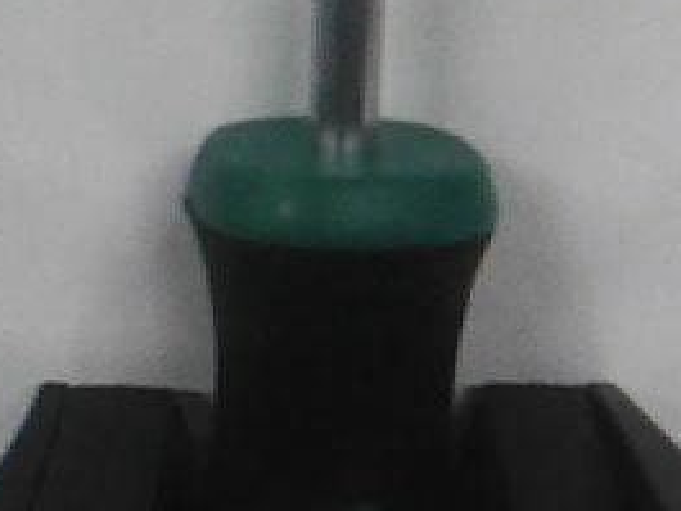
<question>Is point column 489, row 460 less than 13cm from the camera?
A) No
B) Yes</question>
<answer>B</answer>
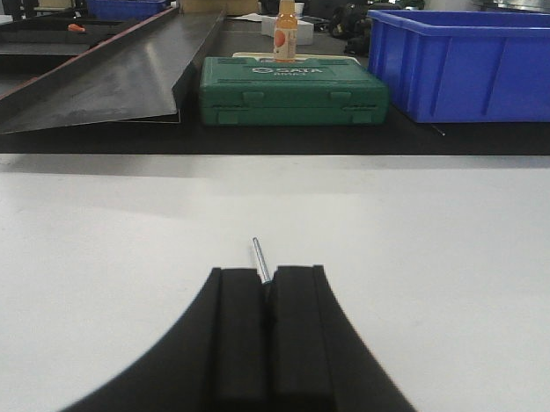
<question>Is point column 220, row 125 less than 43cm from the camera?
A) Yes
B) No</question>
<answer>B</answer>
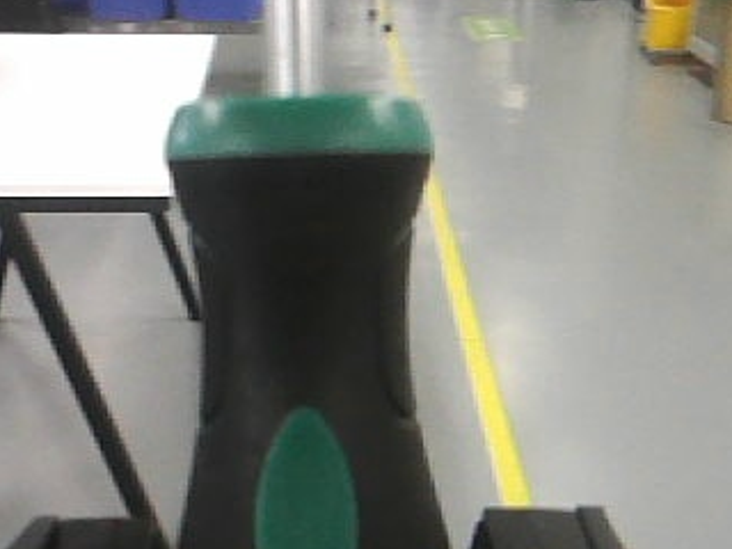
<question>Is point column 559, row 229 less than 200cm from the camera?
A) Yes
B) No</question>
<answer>B</answer>
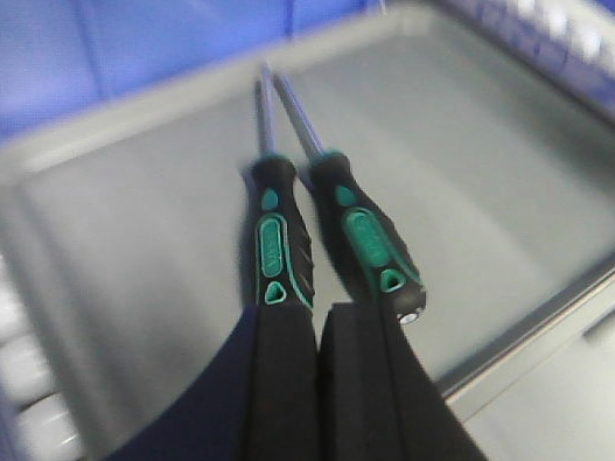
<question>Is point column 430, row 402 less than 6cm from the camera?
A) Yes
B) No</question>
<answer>B</answer>
